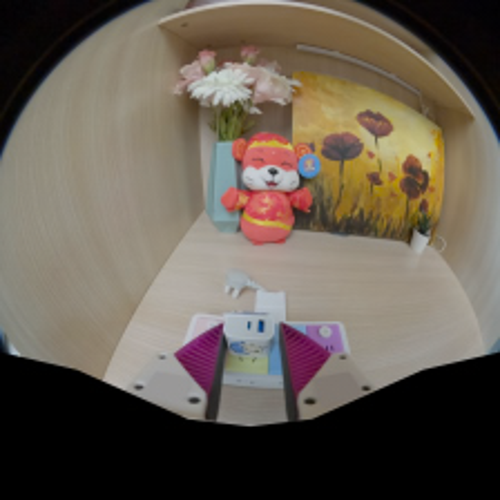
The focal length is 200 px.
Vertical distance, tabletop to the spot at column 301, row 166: 15.7 cm
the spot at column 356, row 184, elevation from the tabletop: 12.9 cm
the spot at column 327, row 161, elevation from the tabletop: 17.1 cm
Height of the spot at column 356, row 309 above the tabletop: 0.0 cm
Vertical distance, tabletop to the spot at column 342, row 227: 2.2 cm
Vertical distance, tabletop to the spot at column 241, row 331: 8.3 cm
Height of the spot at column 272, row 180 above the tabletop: 13.8 cm
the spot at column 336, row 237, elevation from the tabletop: 0.0 cm
